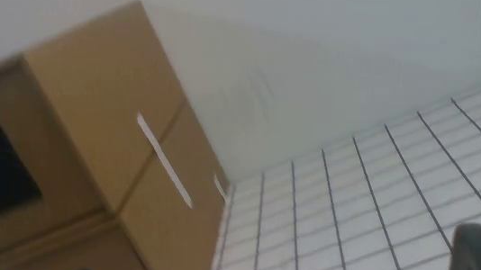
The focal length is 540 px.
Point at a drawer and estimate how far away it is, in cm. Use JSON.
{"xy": [104, 73], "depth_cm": 50.3}
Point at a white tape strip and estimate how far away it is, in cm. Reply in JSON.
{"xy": [142, 124], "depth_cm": 54.8}
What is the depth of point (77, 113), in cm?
42.1
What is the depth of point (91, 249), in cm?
44.8
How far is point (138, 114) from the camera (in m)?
0.55
